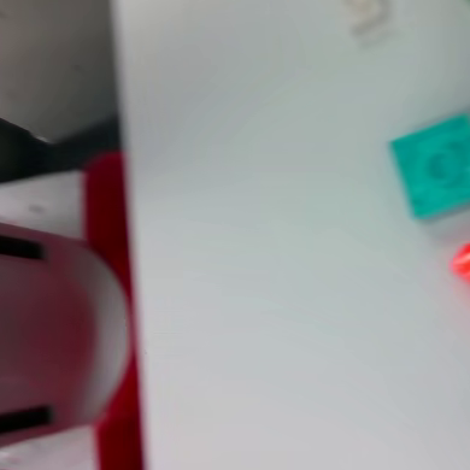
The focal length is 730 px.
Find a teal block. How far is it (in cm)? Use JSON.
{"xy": [442, 164], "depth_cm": 28.0}
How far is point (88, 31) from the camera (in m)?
0.93
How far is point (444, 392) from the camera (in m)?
0.27
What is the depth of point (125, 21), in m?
0.32
